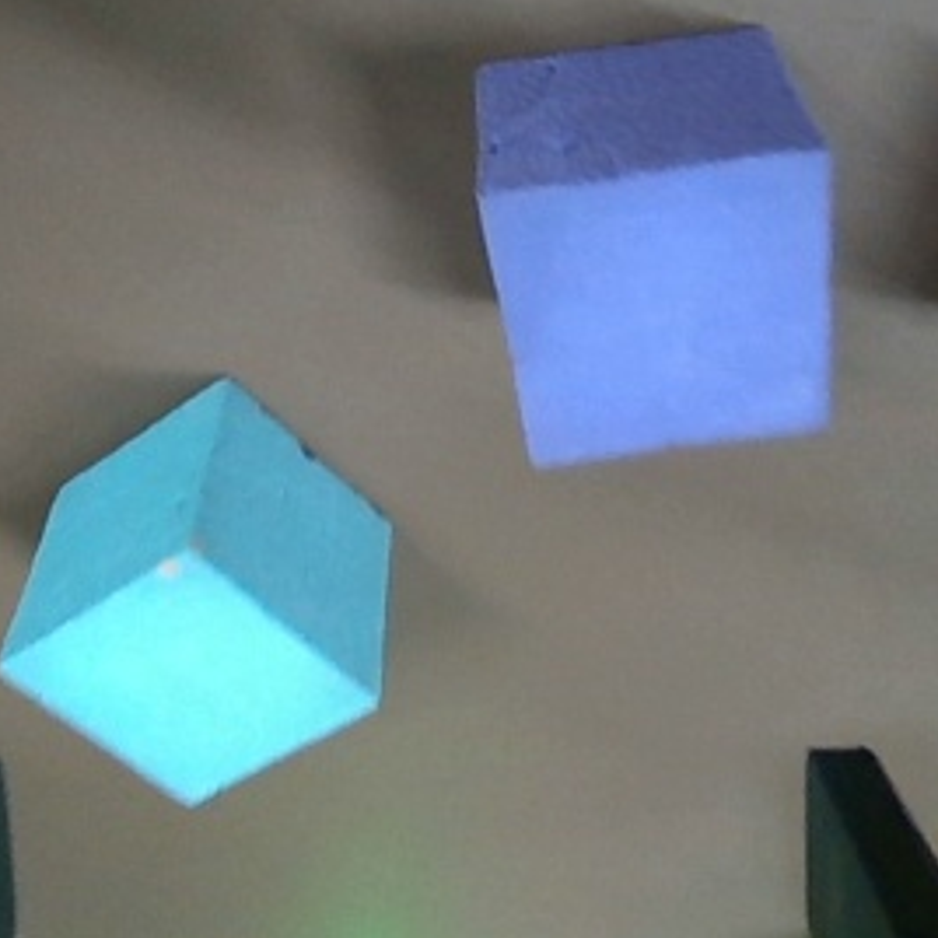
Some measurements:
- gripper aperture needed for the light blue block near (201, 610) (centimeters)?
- 9 centimeters
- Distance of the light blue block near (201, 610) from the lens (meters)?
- It's about 0.29 meters away.
